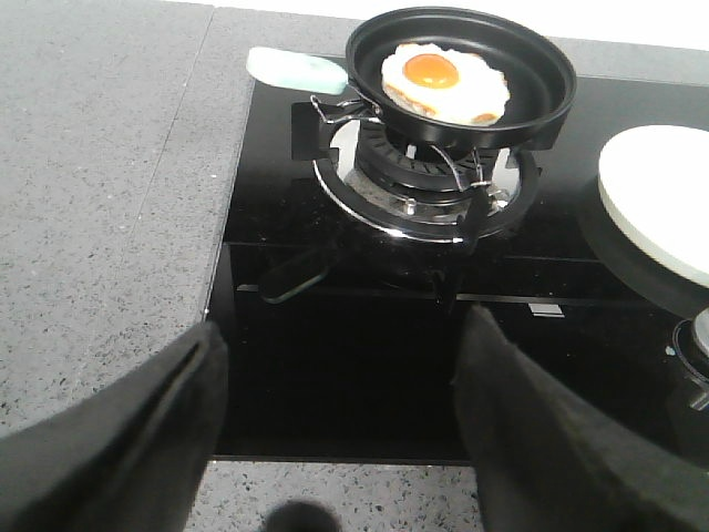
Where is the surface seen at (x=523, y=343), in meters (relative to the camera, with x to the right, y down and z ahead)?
(0.102, 0.061, 0.329)

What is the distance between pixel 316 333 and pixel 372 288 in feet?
0.162

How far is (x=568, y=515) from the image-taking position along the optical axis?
75 millimetres

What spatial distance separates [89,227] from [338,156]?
18.2cm

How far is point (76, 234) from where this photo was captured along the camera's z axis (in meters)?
0.362

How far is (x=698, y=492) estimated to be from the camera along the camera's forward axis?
6.4 centimetres

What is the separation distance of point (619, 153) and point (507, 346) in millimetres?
403

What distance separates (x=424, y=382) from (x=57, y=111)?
371 mm

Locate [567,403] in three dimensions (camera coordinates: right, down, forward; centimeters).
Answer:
(3.3, 2.5, 8.4)

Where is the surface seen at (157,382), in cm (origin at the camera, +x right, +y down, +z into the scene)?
(-3.1, 2.2, 8.6)

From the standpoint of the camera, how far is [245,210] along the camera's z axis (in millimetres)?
389

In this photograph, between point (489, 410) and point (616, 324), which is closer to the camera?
point (489, 410)

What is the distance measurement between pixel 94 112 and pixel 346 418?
33.7cm

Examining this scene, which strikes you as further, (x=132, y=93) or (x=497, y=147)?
(x=132, y=93)

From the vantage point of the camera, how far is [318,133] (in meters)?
0.395

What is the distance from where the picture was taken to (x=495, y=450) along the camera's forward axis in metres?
0.099

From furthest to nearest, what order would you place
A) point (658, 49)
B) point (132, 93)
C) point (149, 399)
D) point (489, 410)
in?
point (658, 49) → point (132, 93) → point (489, 410) → point (149, 399)

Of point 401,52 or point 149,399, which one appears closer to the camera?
point 149,399

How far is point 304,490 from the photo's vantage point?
264 mm

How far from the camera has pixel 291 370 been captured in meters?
0.303

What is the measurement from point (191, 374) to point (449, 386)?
23.4 centimetres

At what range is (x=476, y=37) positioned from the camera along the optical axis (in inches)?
17.38

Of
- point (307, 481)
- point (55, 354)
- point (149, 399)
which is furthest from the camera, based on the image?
point (55, 354)
